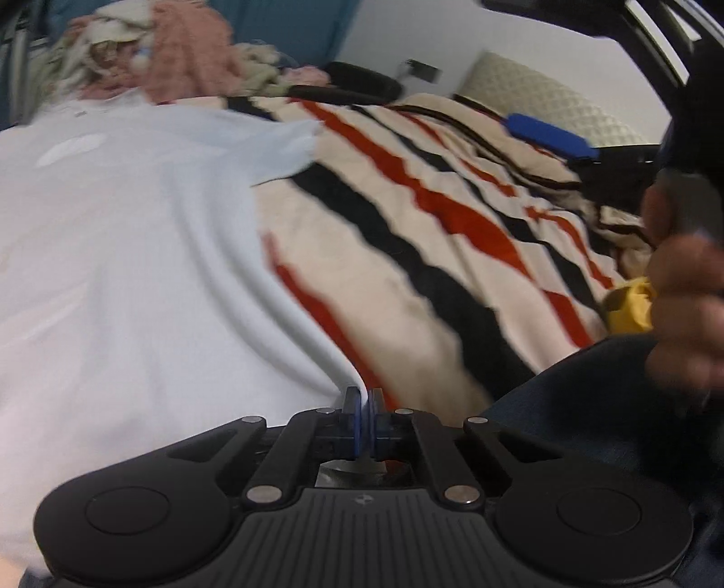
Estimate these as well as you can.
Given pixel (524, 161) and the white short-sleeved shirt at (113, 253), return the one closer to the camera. The white short-sleeved shirt at (113, 253).
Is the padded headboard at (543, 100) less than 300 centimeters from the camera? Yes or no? Yes.
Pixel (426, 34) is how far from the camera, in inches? 54.6 inches.
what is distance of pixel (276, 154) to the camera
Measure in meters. 0.497 meters.
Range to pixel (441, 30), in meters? 1.329 meters.
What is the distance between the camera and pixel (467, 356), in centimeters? 32.0 centimeters.
